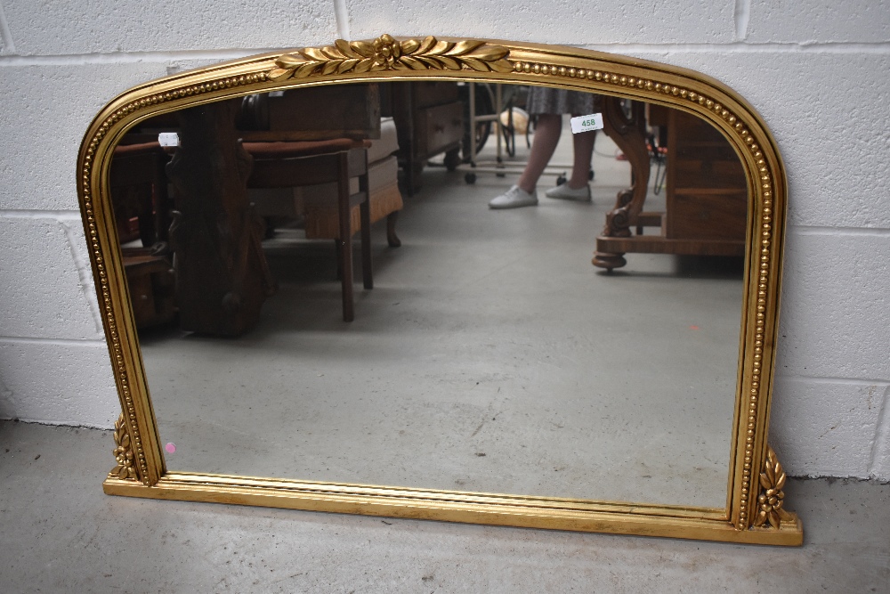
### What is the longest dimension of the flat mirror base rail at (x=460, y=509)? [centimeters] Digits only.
119.0

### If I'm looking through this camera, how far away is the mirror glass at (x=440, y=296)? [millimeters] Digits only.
1945

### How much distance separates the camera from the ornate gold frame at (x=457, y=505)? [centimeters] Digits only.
198.3

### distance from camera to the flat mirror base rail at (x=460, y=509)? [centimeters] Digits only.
198.1

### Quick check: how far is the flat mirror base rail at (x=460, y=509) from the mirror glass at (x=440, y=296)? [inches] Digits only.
14.5

